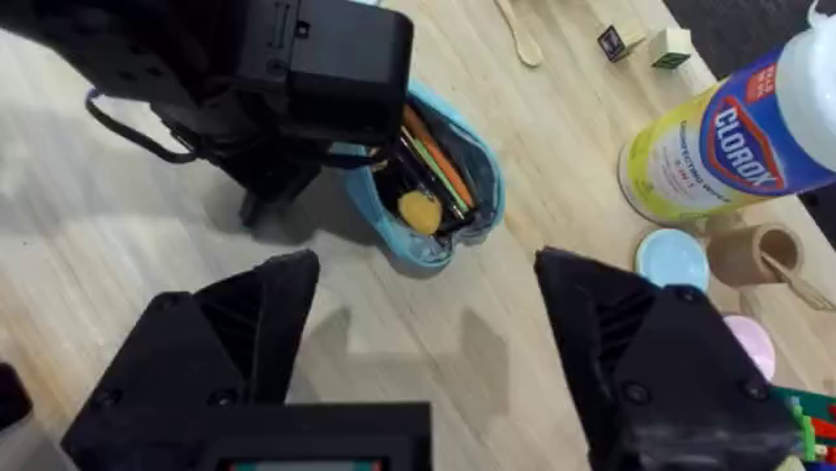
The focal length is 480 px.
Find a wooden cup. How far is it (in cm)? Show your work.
Position in the image: (750, 255)
Endpoints: (751, 227), (759, 283)
Apparent span = sqrt((759 - 751)^2 + (283 - 227)^2) = 57 px
Actual span ≈ 5.4 cm
Depth = focal length * actual span / apparent span = 480 * 5.4 / 57 = 45.5 cm
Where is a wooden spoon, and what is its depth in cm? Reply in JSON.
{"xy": [515, 32], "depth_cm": 50.5}
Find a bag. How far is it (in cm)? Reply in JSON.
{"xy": [431, 196], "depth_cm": 42.7}
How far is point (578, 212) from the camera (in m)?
0.484
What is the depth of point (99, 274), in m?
0.393
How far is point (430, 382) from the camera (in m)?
0.428
